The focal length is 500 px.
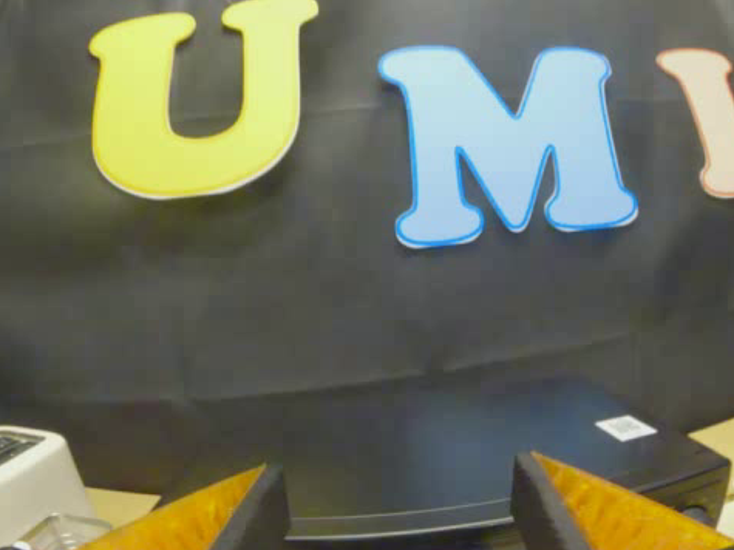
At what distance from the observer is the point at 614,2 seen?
0.672 m

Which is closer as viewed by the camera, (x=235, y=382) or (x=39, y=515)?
(x=39, y=515)

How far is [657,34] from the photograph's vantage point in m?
0.670

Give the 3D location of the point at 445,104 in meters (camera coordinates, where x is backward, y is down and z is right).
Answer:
(-0.635, -0.266, 0.108)

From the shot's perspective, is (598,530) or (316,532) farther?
(316,532)

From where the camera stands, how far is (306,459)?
339 mm

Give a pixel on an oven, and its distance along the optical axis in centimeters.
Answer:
(459, 481), 28.0 centimeters

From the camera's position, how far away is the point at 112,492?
1.998 feet

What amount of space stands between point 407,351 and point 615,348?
0.301 metres

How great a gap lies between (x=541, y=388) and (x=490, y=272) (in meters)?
0.235

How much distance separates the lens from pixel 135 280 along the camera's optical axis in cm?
59.6

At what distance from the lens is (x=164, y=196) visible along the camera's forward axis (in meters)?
0.596

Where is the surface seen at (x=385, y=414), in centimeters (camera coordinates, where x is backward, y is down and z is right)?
(-42.8, 14.3, 1.6)

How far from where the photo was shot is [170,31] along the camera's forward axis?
61.8cm

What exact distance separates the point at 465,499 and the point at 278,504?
15.4 centimetres

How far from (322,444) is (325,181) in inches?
14.98

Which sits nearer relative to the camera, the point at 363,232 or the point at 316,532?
the point at 316,532

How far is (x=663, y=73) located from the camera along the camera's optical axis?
0.664 meters
